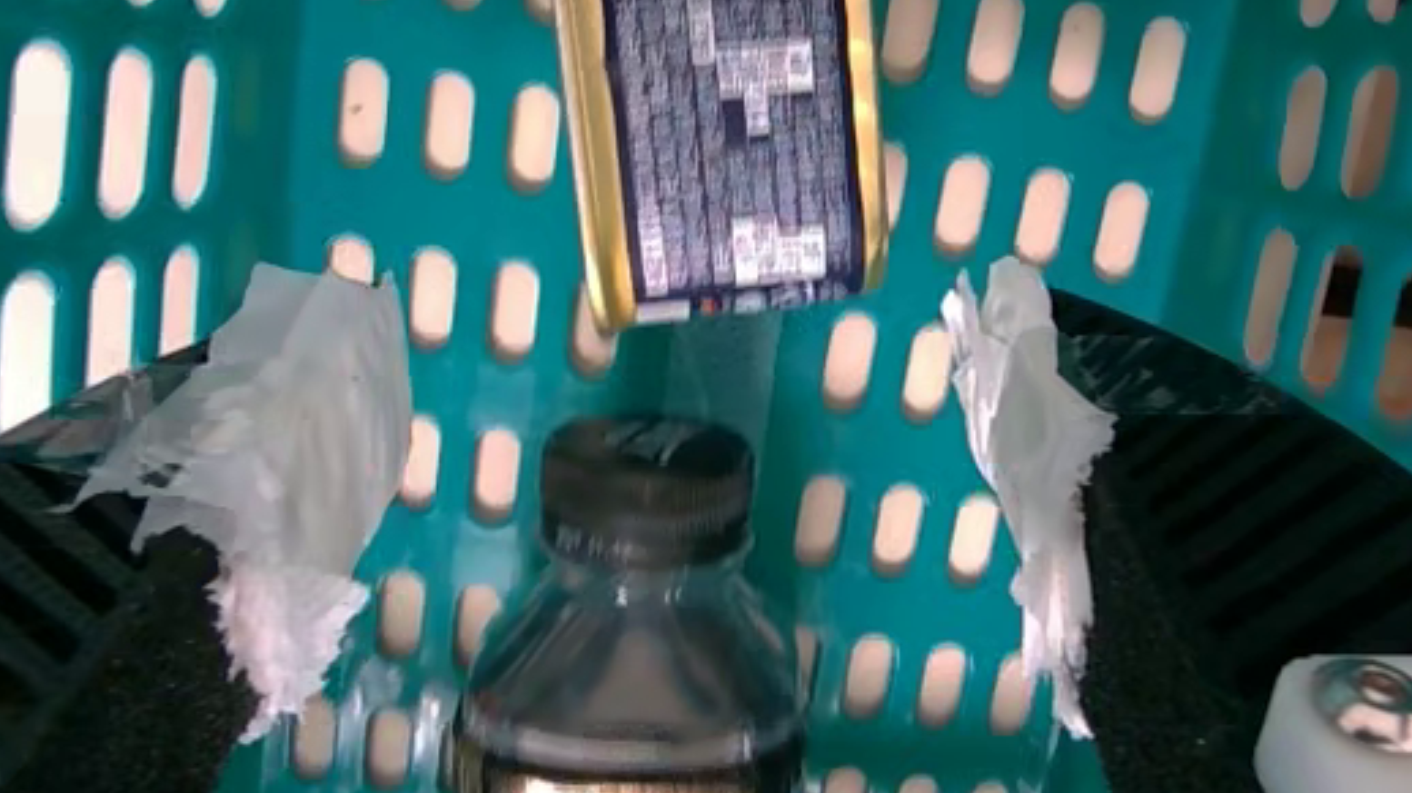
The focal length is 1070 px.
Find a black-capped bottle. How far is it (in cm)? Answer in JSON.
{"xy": [628, 742], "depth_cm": 17.6}
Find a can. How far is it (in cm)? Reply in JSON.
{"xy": [726, 6], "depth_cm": 16.7}
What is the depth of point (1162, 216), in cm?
23.0
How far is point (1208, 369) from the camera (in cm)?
10.5
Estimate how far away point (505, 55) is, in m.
0.216
